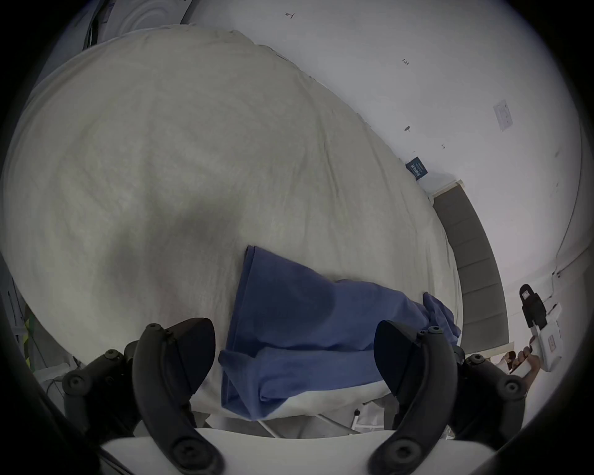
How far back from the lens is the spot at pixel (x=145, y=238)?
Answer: The z-distance from the camera to the spot at pixel (x=145, y=238) is 101 mm.
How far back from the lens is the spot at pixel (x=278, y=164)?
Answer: The z-distance from the camera to the spot at pixel (x=278, y=164) is 214 mm.
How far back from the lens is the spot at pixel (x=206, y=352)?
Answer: The z-distance from the camera to the spot at pixel (x=206, y=352) is 74 mm.
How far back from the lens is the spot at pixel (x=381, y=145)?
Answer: The z-distance from the camera to the spot at pixel (x=381, y=145) is 716 mm.
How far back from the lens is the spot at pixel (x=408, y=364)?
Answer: The z-distance from the camera to the spot at pixel (x=408, y=364) is 55 mm.
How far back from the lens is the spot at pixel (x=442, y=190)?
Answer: The z-distance from the camera to the spot at pixel (x=442, y=190) is 1040 mm.
